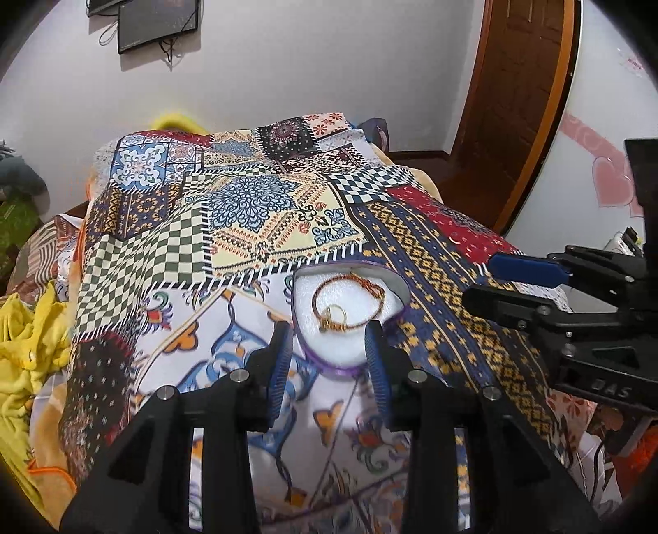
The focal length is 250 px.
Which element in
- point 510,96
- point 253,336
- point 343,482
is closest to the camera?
point 343,482

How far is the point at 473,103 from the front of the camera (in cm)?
145.0

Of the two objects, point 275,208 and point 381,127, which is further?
point 381,127

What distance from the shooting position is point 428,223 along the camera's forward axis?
12.02 inches

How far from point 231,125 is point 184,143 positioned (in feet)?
2.613

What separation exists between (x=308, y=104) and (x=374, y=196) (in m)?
1.222

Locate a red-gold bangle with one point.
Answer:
(350, 302)

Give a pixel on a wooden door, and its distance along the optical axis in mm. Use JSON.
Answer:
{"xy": [513, 102], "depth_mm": 1123}

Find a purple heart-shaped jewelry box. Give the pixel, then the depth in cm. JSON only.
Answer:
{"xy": [329, 363], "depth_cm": 16.8}

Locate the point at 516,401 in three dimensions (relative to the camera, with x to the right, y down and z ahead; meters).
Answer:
(0.163, 0.120, 0.152)

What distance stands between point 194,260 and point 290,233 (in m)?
0.110

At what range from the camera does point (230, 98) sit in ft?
3.361

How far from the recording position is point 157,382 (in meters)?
0.134

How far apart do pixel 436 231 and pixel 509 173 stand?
1.686 metres

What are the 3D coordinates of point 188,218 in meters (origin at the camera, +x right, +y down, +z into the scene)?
(-0.176, -0.058, 0.277)

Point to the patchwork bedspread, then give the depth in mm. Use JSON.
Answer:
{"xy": [255, 214], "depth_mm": 290}

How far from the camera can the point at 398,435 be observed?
0.152 metres

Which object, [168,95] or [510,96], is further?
[510,96]

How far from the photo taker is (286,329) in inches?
4.46

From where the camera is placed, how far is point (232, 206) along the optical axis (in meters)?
0.296

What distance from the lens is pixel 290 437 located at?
0.137 metres
